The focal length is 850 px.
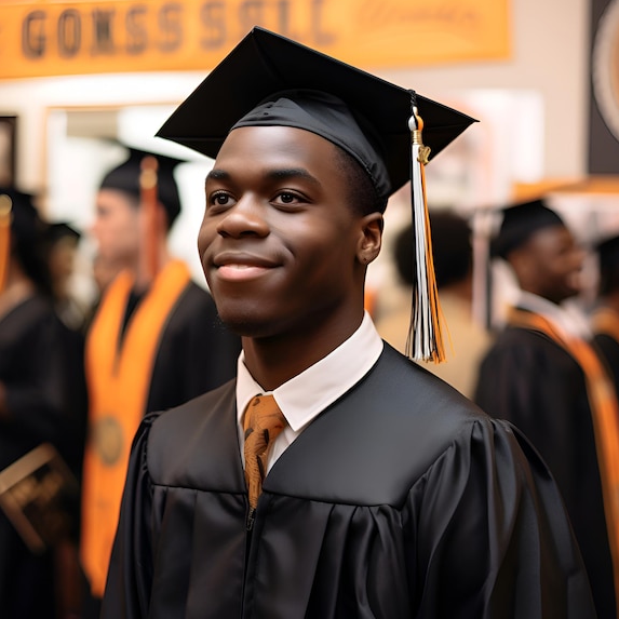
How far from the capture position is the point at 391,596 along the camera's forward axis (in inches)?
49.8

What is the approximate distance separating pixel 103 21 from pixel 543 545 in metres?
2.49

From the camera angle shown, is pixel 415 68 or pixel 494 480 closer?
pixel 494 480

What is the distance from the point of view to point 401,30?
9.84 ft

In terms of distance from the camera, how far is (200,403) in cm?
166

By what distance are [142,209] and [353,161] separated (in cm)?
195

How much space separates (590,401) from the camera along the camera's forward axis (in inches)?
124

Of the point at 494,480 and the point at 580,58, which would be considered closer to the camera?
the point at 494,480

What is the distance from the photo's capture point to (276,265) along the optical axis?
1.31 meters

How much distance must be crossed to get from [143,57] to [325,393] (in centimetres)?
211

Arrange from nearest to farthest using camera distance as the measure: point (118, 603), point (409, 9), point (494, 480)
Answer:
point (494, 480)
point (118, 603)
point (409, 9)

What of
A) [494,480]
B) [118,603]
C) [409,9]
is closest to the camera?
[494,480]

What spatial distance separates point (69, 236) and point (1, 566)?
1282 millimetres

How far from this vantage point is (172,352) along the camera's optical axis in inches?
124

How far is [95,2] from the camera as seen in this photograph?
3.05 meters

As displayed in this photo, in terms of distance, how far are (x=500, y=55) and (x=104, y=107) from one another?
146cm

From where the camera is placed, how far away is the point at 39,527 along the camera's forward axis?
325 cm

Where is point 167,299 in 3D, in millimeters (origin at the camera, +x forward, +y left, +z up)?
(3203, 531, 37)

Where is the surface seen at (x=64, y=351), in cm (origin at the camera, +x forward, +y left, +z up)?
(330, 95, -16)

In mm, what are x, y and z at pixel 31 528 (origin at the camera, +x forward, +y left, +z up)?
(3251, 1056, -834)

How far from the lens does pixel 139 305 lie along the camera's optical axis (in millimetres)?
3235

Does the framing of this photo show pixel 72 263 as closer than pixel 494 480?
No

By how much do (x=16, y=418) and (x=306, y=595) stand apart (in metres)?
2.25
